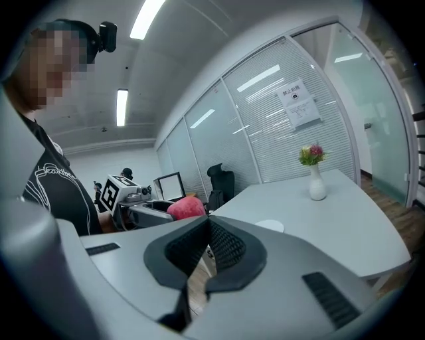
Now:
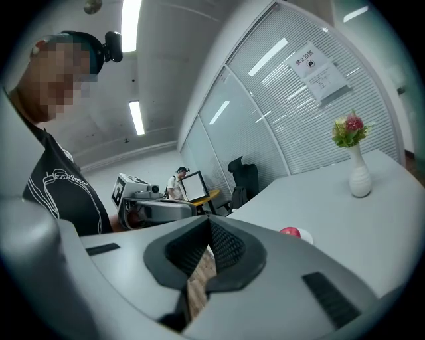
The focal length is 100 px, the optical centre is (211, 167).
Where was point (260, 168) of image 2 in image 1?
[236, 175]
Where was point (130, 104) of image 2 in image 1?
[118, 92]
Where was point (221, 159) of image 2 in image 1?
[200, 163]
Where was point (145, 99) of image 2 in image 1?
[133, 91]
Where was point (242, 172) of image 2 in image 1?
[220, 177]
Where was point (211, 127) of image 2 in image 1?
[193, 131]
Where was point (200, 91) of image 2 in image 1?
[190, 95]
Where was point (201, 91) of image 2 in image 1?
[191, 96]
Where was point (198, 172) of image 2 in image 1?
[178, 173]
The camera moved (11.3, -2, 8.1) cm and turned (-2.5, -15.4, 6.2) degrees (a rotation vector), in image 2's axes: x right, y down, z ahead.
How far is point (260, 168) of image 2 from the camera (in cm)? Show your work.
Match in image 1: (236, 175)
Lens distortion: small
With the camera's turn undone = (236, 175) rotated by (2.5, 15.4, -6.2) degrees = (268, 167)
Parallax in x = 268 − 260 = 8 px, too small to triangulate
Depth ≈ 120.9 cm
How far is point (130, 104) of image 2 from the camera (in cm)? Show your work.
Match in image 1: (118, 92)
Lens distortion: too large to triangulate
Depth ≈ 145.9 cm
